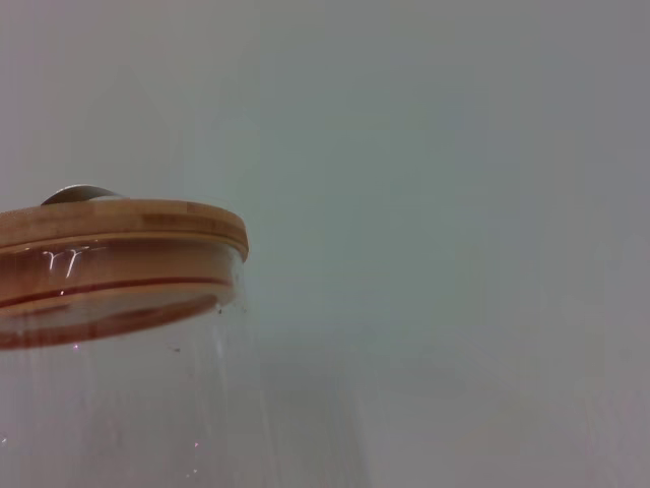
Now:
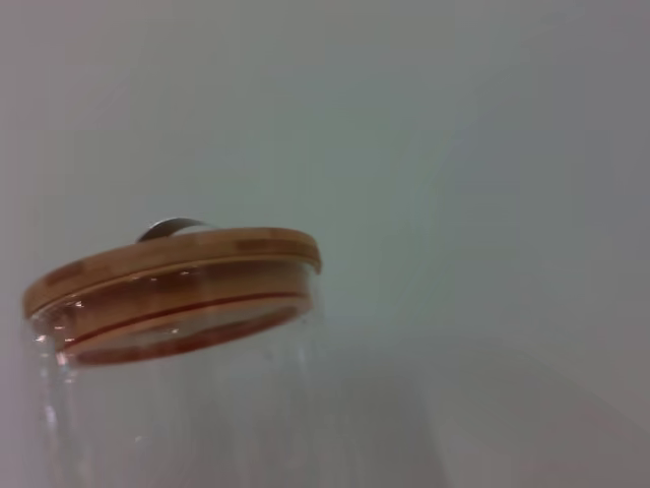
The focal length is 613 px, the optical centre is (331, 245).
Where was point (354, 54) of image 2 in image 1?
[302, 29]
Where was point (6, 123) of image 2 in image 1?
out of view
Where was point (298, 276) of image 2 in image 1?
[219, 260]
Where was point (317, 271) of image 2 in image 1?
[243, 258]
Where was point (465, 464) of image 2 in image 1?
[395, 469]
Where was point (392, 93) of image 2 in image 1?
[339, 73]
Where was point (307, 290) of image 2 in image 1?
[229, 277]
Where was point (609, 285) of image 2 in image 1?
[552, 286]
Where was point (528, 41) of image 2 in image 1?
[483, 28]
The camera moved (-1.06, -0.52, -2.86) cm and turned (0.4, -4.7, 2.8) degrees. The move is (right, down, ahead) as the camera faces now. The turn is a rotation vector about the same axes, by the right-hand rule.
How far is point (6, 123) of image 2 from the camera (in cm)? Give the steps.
In image 1: out of view, so can't triangulate
Estimated depth ≈ 53.5 cm
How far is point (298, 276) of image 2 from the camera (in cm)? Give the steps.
In image 1: (219, 260)
Lens distortion: small
Without the rotation = (219, 260) rotated by (-0.4, 4.7, -2.8) degrees = (271, 268)
Disparity in x = 271 - 298 = -27 px
Pixels from centre = 271 - 331 = -60 px
Depth = (focal length * move right - pixels from centre * move ahead) / disparity = (613 * (-1.06) - (-60) * (-2.86)) / (-27) = (-649.78 - 171.6) / (-27) = -821.38 / (-27) = 30.4 cm
